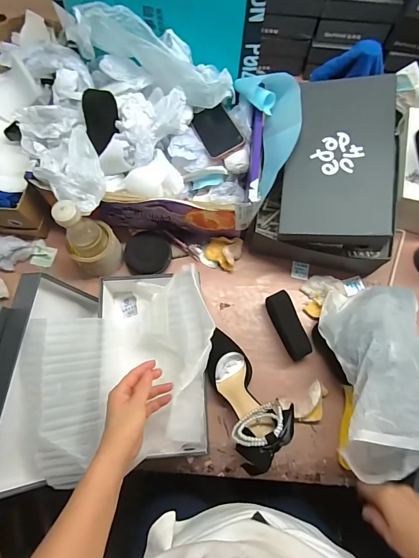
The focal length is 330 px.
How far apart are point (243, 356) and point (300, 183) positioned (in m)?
0.330

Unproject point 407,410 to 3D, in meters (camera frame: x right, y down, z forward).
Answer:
(0.267, 0.177, 0.438)

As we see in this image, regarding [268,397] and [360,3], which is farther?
[360,3]

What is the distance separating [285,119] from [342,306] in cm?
35.8

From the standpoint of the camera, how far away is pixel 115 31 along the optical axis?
0.568 m

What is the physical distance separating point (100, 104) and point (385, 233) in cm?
52.1

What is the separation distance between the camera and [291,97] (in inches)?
22.80

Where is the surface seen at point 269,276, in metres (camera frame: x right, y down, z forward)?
(0.125, -0.005, 0.694)

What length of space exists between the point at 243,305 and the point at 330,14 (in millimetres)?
652

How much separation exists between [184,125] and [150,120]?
0.071 meters

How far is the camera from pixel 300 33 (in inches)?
29.68

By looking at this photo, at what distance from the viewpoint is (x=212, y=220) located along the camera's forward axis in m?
0.644

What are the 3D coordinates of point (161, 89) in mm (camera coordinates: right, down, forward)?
(-90, -358, 637)

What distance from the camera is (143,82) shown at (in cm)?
61.9

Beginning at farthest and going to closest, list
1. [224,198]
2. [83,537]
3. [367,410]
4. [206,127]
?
[206,127], [224,198], [367,410], [83,537]

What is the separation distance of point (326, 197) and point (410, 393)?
0.331 metres

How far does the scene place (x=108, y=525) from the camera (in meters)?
0.386

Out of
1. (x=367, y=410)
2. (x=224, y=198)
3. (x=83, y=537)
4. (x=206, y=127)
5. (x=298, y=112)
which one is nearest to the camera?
(x=83, y=537)

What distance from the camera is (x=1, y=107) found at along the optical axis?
0.688 metres

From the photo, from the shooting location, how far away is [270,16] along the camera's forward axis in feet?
2.380

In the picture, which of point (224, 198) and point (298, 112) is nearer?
point (298, 112)

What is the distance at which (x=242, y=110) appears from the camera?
25.98 inches
